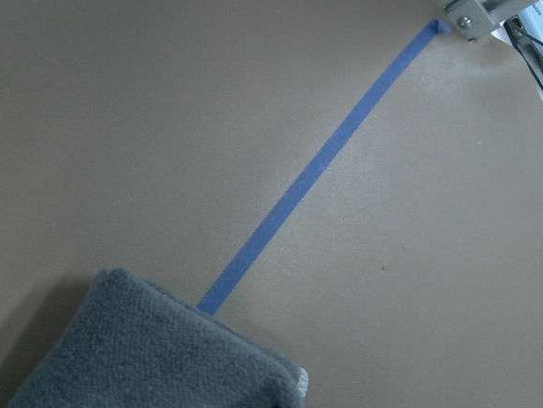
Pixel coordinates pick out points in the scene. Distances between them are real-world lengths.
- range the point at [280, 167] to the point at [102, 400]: 147 mm
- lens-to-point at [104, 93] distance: 217 mm
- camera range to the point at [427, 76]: 313 mm
